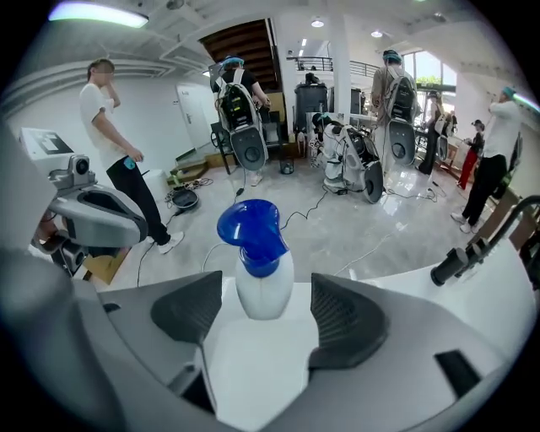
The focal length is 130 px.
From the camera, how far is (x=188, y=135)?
3.04 m

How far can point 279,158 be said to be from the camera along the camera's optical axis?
1978mm

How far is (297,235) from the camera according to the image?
0.99m

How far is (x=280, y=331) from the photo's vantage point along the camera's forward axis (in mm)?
164

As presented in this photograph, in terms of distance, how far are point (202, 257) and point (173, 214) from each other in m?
0.96

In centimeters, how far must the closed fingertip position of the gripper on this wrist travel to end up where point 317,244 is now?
90.7

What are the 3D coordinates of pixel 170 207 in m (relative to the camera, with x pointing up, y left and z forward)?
(0.061, 1.440, 1.622)

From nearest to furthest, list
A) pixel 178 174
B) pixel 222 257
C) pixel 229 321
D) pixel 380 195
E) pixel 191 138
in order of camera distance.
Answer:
1. pixel 229 321
2. pixel 222 257
3. pixel 380 195
4. pixel 178 174
5. pixel 191 138

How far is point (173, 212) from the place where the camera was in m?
1.52

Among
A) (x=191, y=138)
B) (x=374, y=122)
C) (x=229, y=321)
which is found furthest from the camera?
(x=191, y=138)

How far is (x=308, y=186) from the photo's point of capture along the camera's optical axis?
4.943 ft

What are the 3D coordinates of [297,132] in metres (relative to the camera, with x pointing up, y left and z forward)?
(1.477, -0.541, 2.112)

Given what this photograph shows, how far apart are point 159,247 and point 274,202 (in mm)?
1298

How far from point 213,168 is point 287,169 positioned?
166.1 cm

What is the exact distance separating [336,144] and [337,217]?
71.7 centimetres

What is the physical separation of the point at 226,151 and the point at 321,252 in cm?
211.4

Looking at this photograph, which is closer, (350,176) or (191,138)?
(350,176)

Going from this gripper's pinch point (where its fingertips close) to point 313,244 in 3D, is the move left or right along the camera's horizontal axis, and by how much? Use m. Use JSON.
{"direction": "right", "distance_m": 0.347}

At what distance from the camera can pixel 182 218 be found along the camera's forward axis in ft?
4.56

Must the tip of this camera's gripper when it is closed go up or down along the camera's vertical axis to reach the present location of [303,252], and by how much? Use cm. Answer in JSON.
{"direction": "down", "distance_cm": 23.7}

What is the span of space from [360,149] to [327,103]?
171.1 cm

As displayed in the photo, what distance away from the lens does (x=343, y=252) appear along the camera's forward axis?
32.37 inches

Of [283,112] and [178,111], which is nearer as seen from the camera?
[283,112]

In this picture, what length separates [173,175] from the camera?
2.37 meters

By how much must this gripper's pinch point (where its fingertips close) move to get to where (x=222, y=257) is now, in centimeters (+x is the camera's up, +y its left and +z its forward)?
(-29.9, 34.6, 82.3)

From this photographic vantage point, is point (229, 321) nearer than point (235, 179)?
Yes

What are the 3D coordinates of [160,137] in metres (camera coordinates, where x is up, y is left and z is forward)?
(1.684, 2.430, 2.156)
